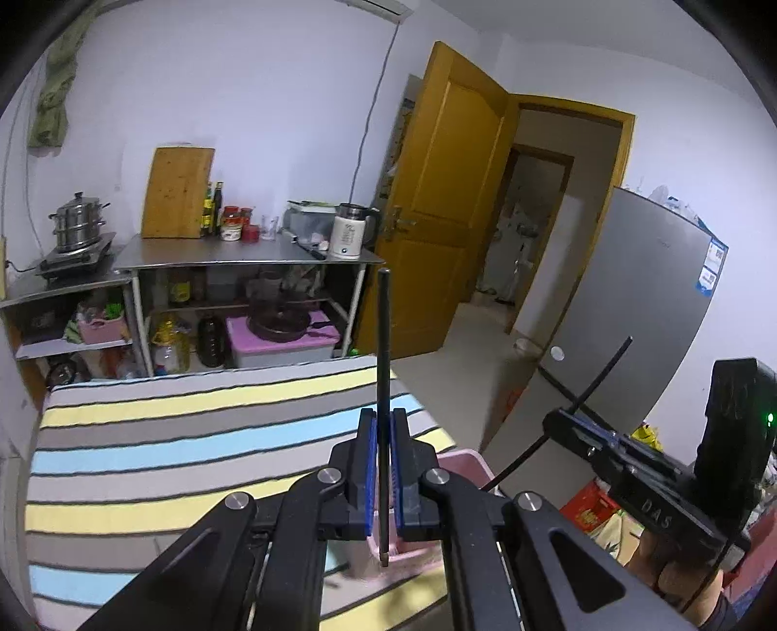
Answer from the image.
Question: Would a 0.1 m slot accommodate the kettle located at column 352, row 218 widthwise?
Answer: no

